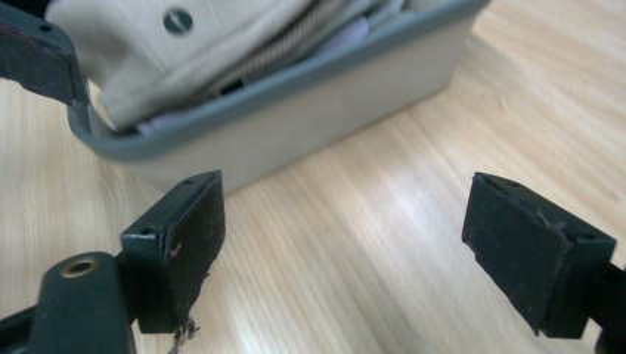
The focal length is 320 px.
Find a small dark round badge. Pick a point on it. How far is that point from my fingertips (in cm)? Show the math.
Where the fingertips would meet: pixel (337, 201), depth: about 11.2 cm
Small dark round badge: pixel (176, 18), depth: about 16.6 cm
Ahead = object depth - fingertip depth = 16.6 - 11.2 = 5.4 cm
Right of the fingertips: about -8.0 cm
Down from the fingertips: about -9.1 cm
Straight-line distance = sqrt(ahead^2 + right^2 + down^2) = sqrt(5.4^2 + (-8.0)^2 + (-9.1)^2) = 13.3 cm
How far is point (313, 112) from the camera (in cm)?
19.9
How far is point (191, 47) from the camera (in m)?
0.170
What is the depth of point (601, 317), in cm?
6.2
